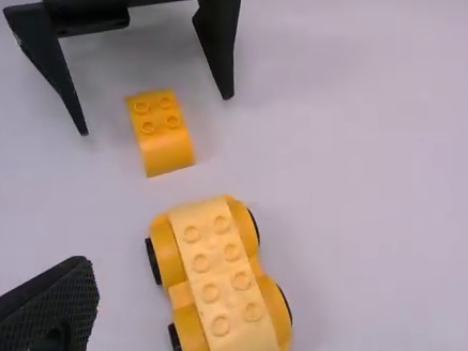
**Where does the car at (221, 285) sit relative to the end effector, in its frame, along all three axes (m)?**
Left by 0.04 m, down by 0.09 m and forward by 0.08 m

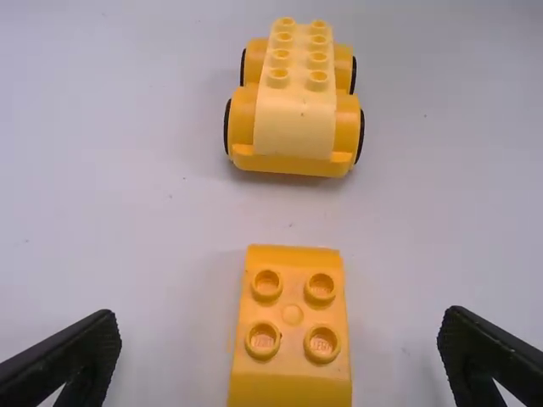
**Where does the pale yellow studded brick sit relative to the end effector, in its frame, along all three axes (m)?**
Right by 0.01 m, up by 0.05 m and forward by 0.07 m

